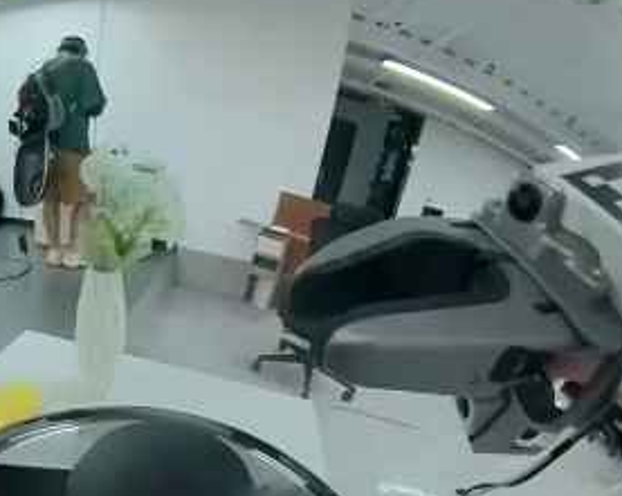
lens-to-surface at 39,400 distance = 0.35 metres
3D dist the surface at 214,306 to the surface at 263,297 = 0.42 metres
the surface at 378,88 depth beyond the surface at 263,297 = 1.96 metres
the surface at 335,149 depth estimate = 7.02 metres
